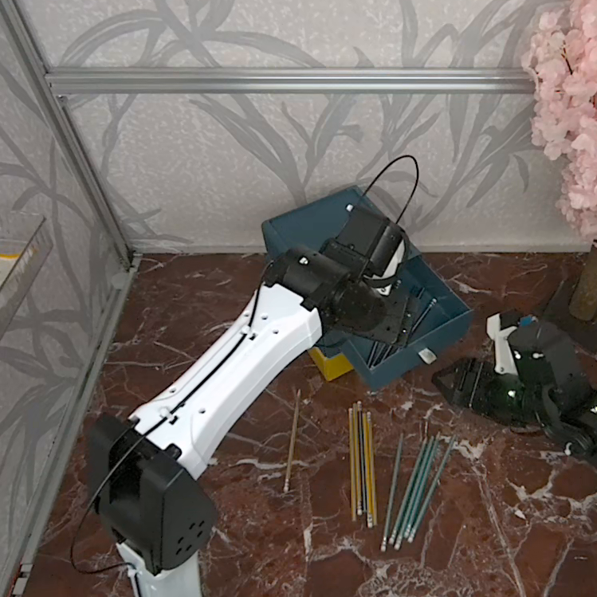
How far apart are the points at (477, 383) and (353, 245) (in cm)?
24.5
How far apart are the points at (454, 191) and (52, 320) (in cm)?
77.6
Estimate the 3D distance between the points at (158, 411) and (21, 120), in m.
0.708
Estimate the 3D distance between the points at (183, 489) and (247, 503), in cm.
47.1
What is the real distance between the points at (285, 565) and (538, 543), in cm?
36.7
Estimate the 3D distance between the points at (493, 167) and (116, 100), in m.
0.687
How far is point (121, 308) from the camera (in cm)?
115.2
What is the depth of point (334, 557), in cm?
84.5
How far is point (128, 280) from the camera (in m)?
1.212
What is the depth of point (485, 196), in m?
1.180
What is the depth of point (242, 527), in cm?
87.4
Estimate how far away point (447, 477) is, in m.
0.921
